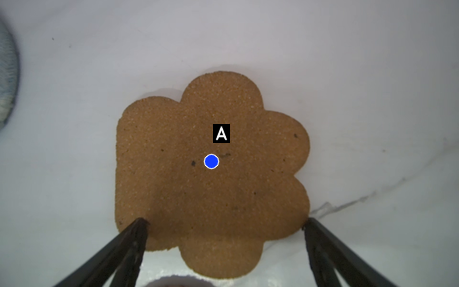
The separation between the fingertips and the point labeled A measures 1.5 inches.
